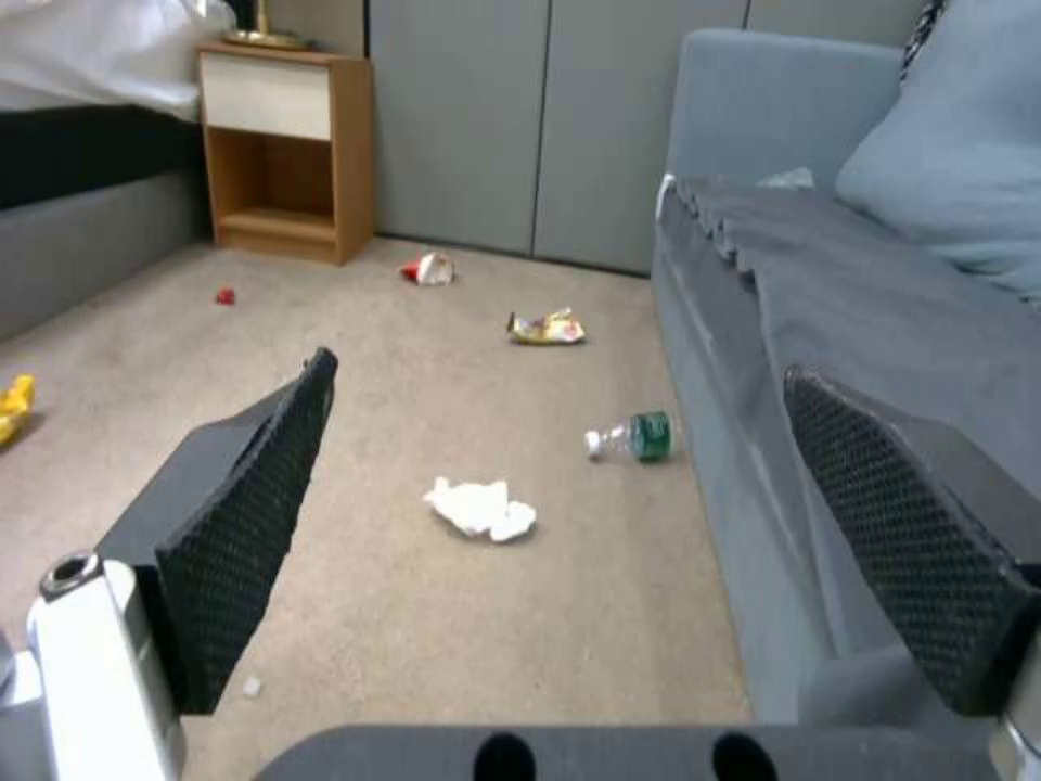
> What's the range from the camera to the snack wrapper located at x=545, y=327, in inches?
Estimated at 50 inches.
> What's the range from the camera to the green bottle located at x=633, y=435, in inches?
Estimated at 35 inches.
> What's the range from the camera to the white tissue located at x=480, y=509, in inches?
Estimated at 29 inches.
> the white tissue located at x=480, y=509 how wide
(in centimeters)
I'd put it at 8 centimeters.
